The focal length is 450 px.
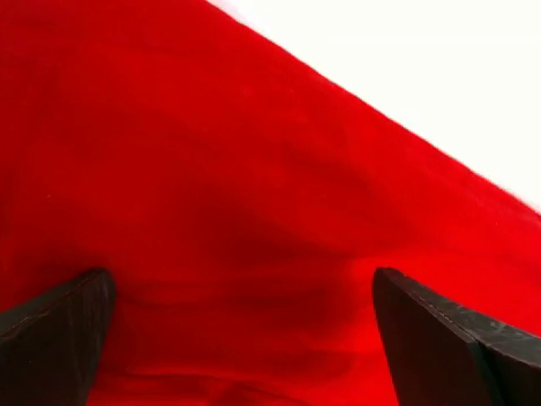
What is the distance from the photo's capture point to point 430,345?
4.05 inches

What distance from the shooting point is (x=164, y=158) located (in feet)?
0.464

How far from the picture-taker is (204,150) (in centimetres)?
14.3

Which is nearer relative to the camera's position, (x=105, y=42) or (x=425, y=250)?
(x=105, y=42)

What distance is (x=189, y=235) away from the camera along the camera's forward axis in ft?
0.482

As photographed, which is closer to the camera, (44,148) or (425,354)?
(425,354)

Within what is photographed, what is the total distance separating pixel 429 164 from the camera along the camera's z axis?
160mm

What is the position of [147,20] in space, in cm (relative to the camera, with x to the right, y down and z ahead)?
(-3.6, -5.3, 13.2)

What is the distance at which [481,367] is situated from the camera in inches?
3.16

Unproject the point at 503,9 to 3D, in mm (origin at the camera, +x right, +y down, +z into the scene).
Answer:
(77, -64, 153)

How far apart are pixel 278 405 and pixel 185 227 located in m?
0.079

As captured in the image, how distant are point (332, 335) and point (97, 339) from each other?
0.082 m

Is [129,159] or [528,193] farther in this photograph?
[528,193]

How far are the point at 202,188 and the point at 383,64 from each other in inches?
2.81

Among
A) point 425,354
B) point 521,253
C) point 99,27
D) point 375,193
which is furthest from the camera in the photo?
point 521,253

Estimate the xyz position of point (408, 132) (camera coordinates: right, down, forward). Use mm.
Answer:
(47, -24, 156)

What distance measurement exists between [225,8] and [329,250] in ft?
0.275

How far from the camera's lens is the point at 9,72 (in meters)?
0.128

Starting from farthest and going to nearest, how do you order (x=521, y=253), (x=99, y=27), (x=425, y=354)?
(x=521, y=253) → (x=99, y=27) → (x=425, y=354)

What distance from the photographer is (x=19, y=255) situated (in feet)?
0.455

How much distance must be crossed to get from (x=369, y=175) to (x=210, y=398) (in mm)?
98

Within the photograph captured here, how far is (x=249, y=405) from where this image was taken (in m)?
0.166
